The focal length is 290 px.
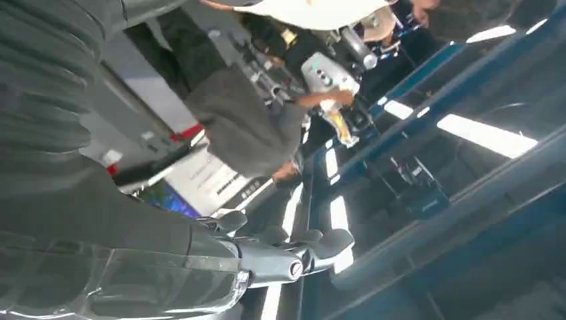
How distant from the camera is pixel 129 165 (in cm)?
118.9

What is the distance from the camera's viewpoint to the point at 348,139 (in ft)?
6.582

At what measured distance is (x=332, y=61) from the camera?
6.206ft

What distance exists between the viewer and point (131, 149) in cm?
115.5

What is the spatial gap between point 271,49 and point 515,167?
5.636 ft

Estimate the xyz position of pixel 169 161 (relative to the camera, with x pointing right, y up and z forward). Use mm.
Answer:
(-454, 2, 1144)

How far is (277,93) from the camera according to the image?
2.018 meters

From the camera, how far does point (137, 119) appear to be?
122.2 cm

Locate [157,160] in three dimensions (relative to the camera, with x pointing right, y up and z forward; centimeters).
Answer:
(-49.9, 0.7, 113.7)

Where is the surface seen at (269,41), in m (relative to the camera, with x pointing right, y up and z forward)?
(-0.095, 0.808, 1.916)

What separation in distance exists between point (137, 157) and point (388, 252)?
5.809 feet

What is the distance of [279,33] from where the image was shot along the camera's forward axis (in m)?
1.905

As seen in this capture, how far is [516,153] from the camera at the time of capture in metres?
1.830

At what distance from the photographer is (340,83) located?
6.232 ft
